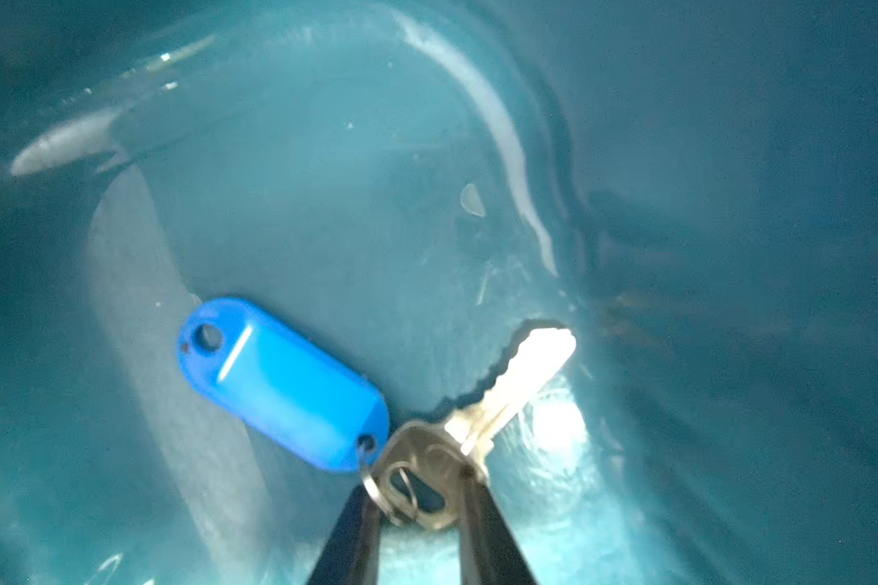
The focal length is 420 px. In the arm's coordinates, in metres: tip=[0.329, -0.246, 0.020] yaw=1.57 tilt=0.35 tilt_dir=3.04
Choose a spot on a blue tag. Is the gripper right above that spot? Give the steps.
Blue tag: pixel (279, 385)
Going straight down, the gripper lands at: (410, 482)
Offset right in the image ≈ -0.026 m
Offset up in the image ≈ 0.027 m
Image right, in the arm's axes = (cos(yaw), sin(yaw)) = (cos(1.57), sin(1.57)) = (0.001, 1.000)
Image up, in the arm's axes = (-sin(yaw), cos(yaw)) = (-1.000, 0.001)
Move = offset right · image right + offset up · image up = -0.026 · (0.001, 1.000) + 0.027 · (-1.000, 0.001) = (-0.027, -0.026) m
Goal = tip + move = (0.329, -0.246) + (-0.027, -0.026) = (0.302, -0.272) m
Distance to move = √((-0.027)² + (-0.026)²) = 0.037 m
Lined up (within 0.02 m)? 0.037 ≥ 0.02, so no
